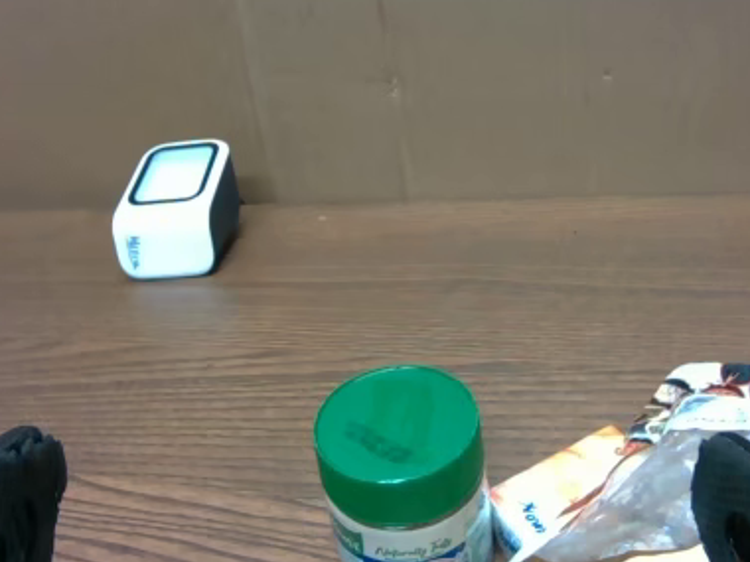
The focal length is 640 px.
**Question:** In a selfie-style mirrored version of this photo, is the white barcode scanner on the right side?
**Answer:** yes

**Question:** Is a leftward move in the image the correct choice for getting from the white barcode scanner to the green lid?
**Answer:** no

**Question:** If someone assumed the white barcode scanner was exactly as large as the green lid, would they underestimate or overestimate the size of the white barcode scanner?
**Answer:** underestimate

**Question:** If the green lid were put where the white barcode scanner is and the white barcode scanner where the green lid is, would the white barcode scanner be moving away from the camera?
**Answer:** no

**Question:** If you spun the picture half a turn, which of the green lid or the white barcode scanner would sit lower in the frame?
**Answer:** the white barcode scanner

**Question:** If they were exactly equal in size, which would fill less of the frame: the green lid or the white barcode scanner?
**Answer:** the white barcode scanner

